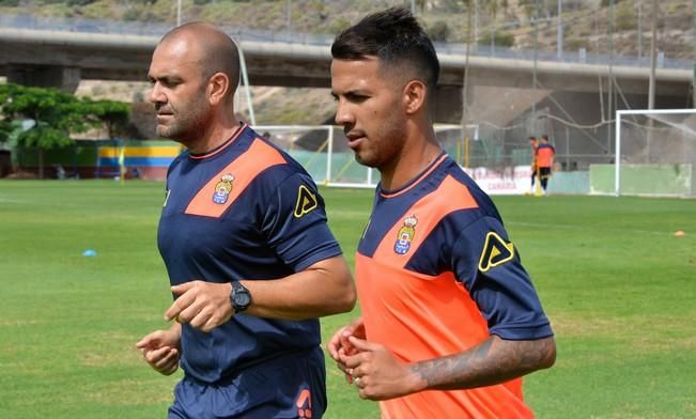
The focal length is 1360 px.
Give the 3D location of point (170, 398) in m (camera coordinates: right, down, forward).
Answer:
(-1.19, 1.26, 9.07)

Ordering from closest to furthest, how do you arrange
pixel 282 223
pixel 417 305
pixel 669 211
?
pixel 417 305 < pixel 282 223 < pixel 669 211

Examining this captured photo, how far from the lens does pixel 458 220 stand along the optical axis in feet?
12.9

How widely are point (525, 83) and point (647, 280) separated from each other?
47183 mm

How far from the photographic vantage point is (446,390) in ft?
12.8

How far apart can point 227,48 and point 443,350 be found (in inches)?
71.4

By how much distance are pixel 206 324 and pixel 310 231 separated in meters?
0.73

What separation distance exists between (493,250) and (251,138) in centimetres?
168

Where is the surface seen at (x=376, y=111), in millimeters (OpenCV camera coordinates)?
(88, -297, 4125)

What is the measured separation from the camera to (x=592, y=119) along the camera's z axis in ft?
202

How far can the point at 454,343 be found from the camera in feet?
13.2

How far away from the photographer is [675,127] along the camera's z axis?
3922 cm

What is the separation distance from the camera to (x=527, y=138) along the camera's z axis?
167 ft

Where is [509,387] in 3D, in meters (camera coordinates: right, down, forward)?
(0.49, 0.54, 4.09)

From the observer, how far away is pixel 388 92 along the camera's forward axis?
416cm

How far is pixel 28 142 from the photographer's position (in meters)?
71.6

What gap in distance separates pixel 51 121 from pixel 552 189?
121ft

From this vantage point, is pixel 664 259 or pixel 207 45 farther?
pixel 664 259

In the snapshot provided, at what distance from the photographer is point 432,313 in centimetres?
400

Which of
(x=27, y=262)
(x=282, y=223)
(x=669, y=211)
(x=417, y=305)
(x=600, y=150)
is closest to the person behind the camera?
(x=417, y=305)

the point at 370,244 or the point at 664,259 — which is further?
the point at 664,259

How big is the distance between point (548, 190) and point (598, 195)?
13.1ft
